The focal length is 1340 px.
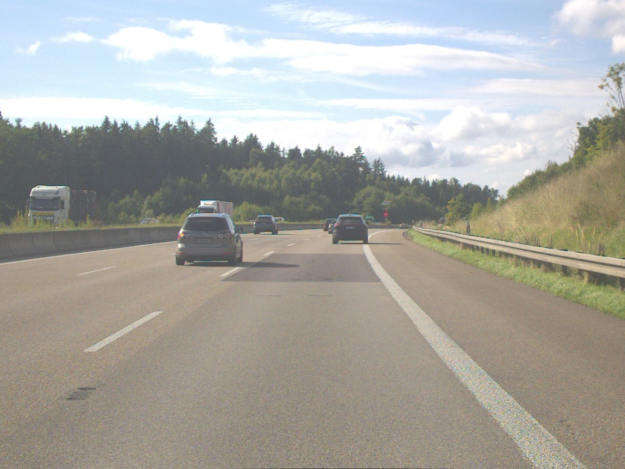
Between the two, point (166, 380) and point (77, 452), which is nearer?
point (77, 452)

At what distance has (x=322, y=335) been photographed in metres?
17.0

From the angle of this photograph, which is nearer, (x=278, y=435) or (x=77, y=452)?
(x=77, y=452)

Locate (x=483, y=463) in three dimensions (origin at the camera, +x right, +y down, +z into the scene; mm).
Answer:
(1054, 1405, 8253)

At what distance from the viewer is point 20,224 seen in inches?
2026

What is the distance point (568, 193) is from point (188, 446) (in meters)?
46.4

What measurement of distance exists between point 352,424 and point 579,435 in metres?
1.64

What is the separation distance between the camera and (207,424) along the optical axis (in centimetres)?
974

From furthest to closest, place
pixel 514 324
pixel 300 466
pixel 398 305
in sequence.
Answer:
1. pixel 398 305
2. pixel 514 324
3. pixel 300 466

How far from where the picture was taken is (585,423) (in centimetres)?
990

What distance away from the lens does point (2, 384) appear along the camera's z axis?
1197cm

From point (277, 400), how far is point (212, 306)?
11033 millimetres

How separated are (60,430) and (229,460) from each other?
5.43 ft

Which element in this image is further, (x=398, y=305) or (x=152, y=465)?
(x=398, y=305)

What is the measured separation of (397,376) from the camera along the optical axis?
503 inches

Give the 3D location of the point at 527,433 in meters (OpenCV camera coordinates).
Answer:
(1.51, 1.39, 9.41)

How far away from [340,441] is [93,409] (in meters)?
2.29

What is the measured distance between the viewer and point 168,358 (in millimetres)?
14191

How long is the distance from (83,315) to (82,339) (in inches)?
138

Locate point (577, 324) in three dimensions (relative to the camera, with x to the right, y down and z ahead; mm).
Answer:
(3731, 1256, 18779)

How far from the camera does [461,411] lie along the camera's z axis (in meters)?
10.5

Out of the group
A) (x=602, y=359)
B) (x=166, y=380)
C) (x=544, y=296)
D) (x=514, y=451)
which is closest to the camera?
(x=514, y=451)

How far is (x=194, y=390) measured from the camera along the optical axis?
11670mm
